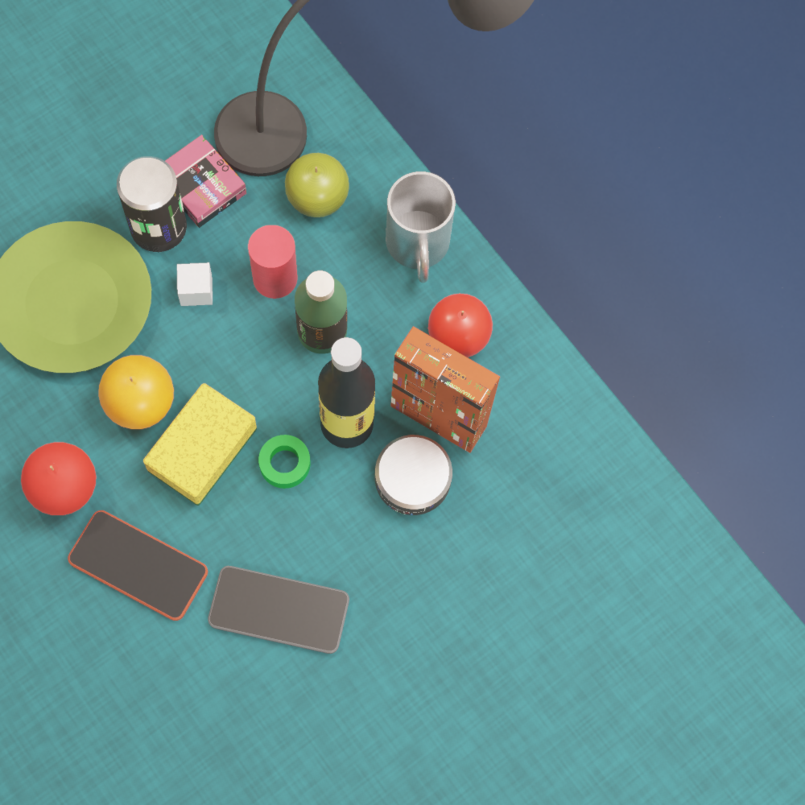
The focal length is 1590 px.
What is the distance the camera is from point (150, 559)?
173.4cm

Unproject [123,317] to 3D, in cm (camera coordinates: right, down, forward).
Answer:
(-31.9, -9.7, 182.0)

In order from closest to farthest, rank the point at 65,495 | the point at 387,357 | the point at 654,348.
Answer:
1. the point at 65,495
2. the point at 387,357
3. the point at 654,348

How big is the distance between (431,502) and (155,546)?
0.998 feet

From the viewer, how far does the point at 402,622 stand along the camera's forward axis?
172.8cm

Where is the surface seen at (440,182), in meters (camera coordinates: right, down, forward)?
(0.043, -0.247, 1.791)

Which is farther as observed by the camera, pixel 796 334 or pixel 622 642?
pixel 796 334

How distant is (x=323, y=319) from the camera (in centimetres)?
173.0

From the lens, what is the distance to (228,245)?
6.111ft

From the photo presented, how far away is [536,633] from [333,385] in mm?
357

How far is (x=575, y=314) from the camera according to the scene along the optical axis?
2.501 metres

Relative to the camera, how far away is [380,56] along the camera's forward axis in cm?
263.6

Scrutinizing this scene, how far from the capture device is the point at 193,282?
5.931 ft

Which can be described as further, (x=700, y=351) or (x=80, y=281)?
(x=700, y=351)

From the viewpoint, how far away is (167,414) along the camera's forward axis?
70.66 inches

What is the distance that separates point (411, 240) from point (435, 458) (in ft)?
0.811

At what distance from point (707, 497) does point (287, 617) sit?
914mm

